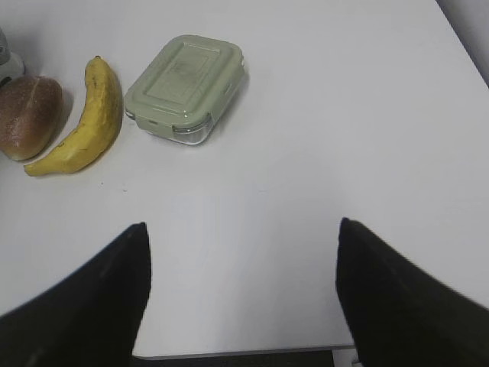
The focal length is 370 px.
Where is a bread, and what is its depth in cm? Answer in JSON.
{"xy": [31, 99], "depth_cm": 41.7}
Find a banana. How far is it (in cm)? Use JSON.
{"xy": [95, 131], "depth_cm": 41.8}
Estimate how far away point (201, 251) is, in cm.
36.3
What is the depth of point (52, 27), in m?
0.58
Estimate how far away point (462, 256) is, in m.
0.34
